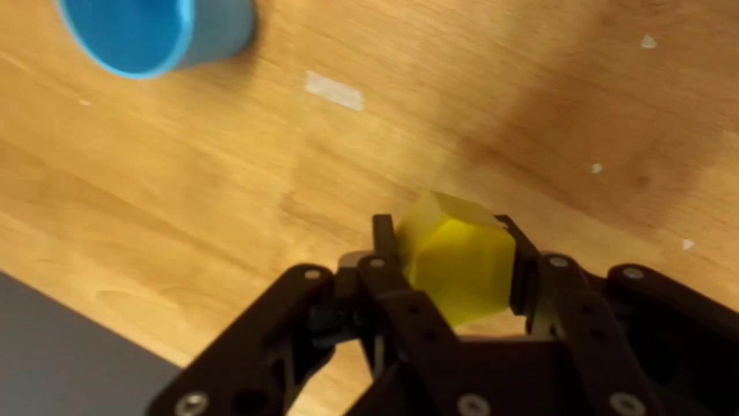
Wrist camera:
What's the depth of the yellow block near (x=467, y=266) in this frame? I'd estimate 0.140m.
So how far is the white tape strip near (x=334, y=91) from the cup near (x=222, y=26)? They're about 0.077m apart.
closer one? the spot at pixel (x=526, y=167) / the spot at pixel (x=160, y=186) Going with the spot at pixel (x=526, y=167).
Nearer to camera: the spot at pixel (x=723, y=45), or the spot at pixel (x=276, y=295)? Closer: the spot at pixel (x=276, y=295)
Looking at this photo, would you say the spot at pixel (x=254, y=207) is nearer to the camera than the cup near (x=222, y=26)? Nope.
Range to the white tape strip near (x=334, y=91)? Maybe 0.285m.
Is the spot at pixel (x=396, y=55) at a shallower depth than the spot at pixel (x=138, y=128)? Yep.
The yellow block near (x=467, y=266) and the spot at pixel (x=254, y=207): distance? About 0.230m.
